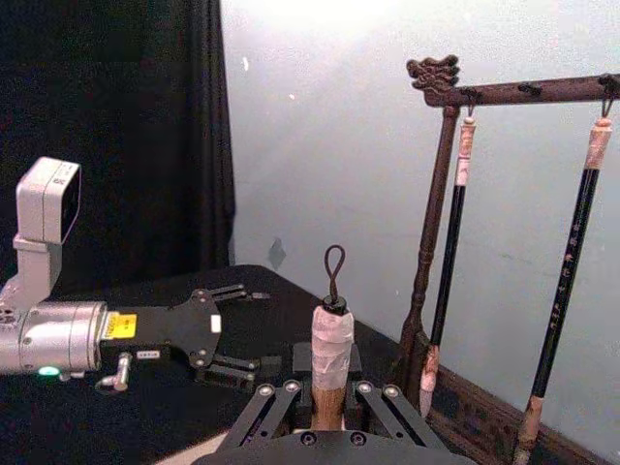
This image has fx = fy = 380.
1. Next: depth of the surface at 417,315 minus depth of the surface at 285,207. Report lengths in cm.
-44.1
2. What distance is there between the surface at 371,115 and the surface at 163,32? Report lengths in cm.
56.9
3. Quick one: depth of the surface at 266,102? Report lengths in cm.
78.5
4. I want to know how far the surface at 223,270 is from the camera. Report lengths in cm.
85.0
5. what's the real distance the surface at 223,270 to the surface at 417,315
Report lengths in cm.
58.3
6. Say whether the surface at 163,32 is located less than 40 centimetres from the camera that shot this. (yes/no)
no
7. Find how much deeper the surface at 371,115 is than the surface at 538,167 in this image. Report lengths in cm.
17.2
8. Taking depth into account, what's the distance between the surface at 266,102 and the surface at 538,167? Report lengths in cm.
54.6
